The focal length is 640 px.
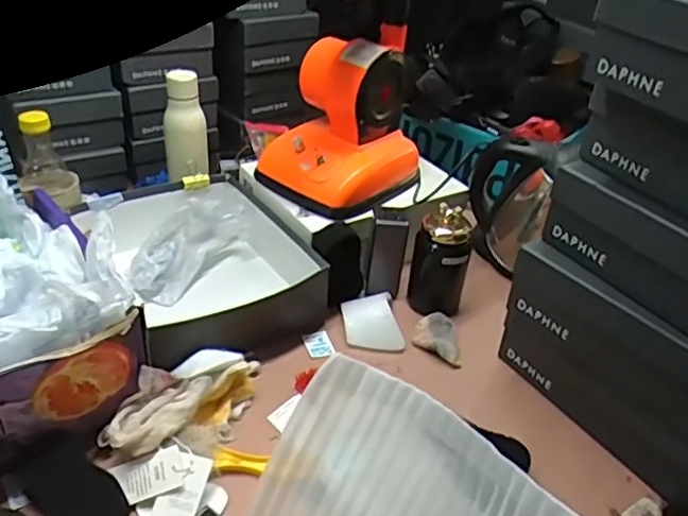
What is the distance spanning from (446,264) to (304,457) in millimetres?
411

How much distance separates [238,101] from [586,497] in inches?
33.46

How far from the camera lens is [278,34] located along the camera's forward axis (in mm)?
1121

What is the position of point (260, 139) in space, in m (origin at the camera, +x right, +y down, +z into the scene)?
(-0.142, -0.201, 1.092)

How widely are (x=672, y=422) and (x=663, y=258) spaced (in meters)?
0.170

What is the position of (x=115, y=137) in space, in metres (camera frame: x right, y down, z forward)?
(-0.373, -0.196, 1.046)

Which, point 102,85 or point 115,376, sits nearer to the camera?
point 115,376

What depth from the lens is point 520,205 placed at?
934mm

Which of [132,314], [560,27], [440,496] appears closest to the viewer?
[440,496]

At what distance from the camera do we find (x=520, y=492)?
1.308 ft

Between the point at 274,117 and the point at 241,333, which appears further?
the point at 274,117

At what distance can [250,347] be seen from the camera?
855mm

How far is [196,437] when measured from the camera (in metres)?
0.673

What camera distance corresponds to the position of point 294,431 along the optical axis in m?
0.504

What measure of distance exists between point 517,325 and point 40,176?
0.709 m

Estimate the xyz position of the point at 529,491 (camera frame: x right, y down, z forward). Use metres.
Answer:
(0.113, 0.143, 0.393)

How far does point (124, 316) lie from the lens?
2.099ft

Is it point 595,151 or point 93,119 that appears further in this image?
point 93,119

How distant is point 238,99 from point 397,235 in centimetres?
46.6

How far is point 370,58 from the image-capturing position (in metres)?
0.864

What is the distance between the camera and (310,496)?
500mm

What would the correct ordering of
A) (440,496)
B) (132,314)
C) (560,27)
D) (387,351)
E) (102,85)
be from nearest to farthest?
1. (440,496)
2. (132,314)
3. (387,351)
4. (102,85)
5. (560,27)

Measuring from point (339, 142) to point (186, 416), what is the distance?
0.440 meters
